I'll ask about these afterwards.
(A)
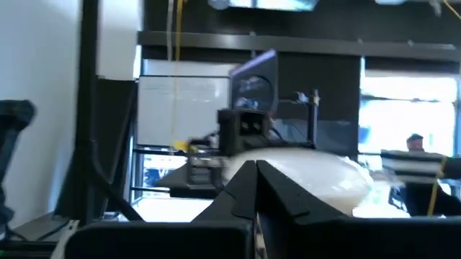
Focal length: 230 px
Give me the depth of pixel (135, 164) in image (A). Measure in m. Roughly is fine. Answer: about 2.9m
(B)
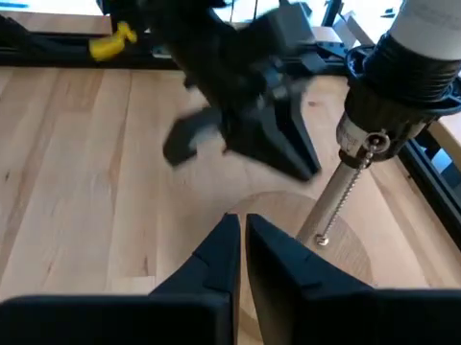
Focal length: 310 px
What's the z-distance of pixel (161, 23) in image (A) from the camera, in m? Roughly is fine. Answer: about 3.2m
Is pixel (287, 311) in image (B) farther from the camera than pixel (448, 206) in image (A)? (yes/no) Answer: no
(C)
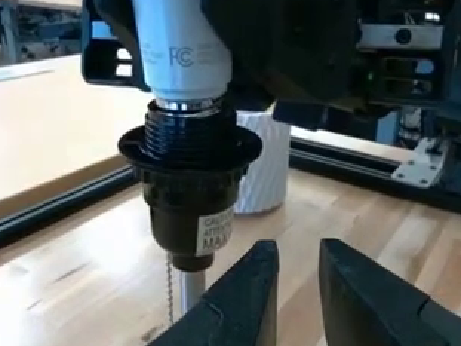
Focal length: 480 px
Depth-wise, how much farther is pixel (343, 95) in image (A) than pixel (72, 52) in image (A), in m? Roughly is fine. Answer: about 0.5m
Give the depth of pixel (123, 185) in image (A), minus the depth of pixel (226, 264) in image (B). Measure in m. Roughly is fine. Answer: 2.7m
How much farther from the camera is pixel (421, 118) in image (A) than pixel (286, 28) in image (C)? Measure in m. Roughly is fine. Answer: 3.0m
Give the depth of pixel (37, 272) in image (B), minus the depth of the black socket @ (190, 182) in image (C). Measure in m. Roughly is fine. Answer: 0.1m
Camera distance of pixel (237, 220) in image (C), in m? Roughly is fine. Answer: about 0.6m
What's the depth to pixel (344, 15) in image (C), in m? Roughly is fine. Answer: about 0.2m
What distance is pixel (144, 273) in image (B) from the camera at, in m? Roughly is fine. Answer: about 0.3m
